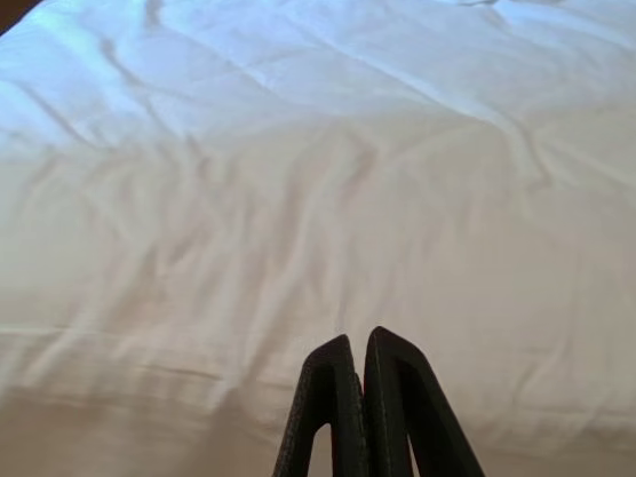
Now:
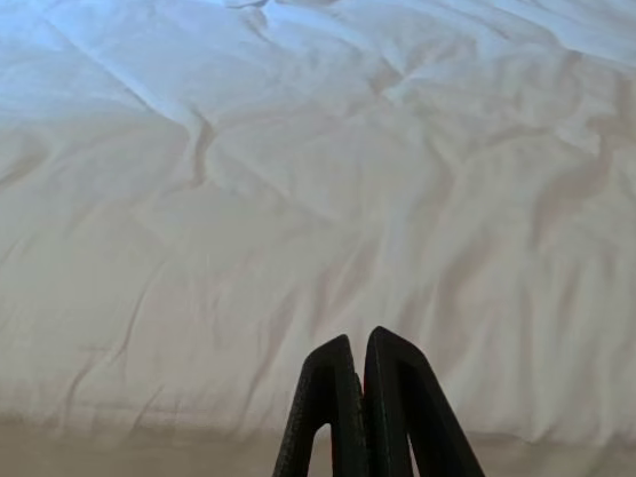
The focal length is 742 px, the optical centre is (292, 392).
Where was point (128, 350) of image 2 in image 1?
[573, 352]
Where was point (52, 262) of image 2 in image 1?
[454, 261]
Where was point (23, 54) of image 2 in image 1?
[282, 49]
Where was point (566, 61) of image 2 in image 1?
out of view
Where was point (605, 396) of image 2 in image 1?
out of view
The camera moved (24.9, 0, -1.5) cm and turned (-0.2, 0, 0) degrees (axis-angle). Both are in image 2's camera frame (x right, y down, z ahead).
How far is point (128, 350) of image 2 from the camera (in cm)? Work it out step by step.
In image 1: (573, 352)
Lens distortion: small
Corrected for the turn = (573, 352) rotated by (0.2, 0, 0) degrees = (573, 349)
Disparity in x = 573 - 128 = 445 px
Pixels from centre = 573 - 292 = 281 px
Depth = (focal length × move right - pixels from centre × move ahead) / disparity = (742 × 24.9 - 281 × (-1.5)) / 445 = (18475.8 - (-421.5)) / 445 = 18897.3 / 445 = 42.5 cm
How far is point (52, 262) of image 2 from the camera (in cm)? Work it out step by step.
In image 1: (454, 261)
Lens distortion: small
Corrected for the turn = (454, 261) rotated by (0.2, 0, 0) degrees = (454, 258)
Disparity in x = 454 - 52 = 402 px
Pixels from centre = 454 - 292 = 162 px
Depth = (focal length × move right - pixels from centre × move ahead) / disparity = (742 × 24.9 - 162 × (-1.5)) / 402 = (18475.8 - (-243)) / 402 = 18718.8 / 402 = 46.6 cm
